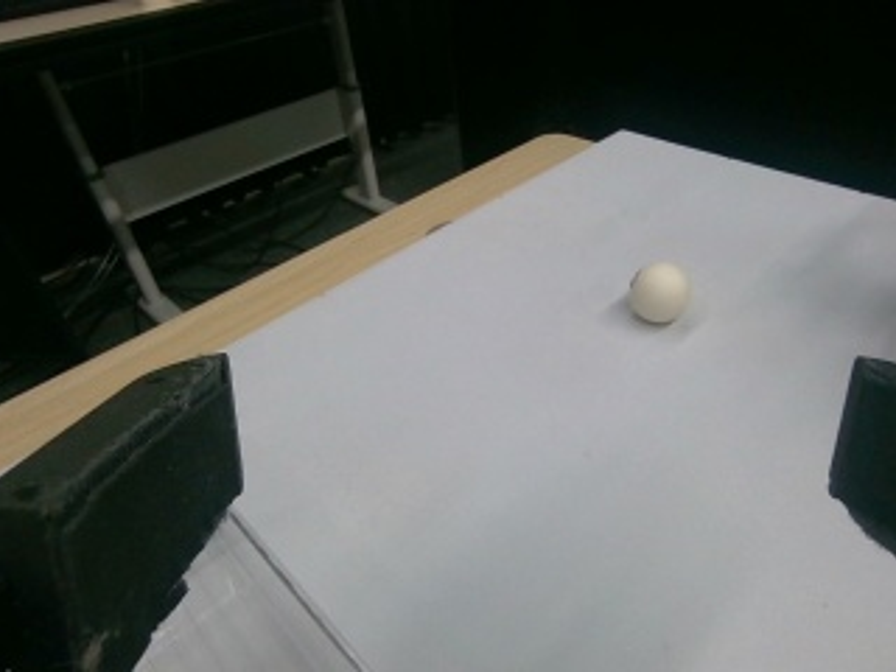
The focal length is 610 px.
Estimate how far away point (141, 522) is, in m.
0.066
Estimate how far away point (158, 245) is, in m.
1.919
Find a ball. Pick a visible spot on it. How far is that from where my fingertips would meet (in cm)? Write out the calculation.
Where the fingertips would meet: pixel (533, 376), depth: about 11.4 cm
Ball: pixel (656, 295), depth: about 39.3 cm
Ahead = object depth - fingertip depth = 39.3 - 11.4 = 27.9 cm
Right of the fingertips: about 10.3 cm
Down from the fingertips: about -3.4 cm
Distance = sqrt(ahead^2 + right^2 + down^2) = sqrt(27.9^2 + 10.3^2 + (-3.4)^2) = 29.9 cm
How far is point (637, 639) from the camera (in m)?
0.257
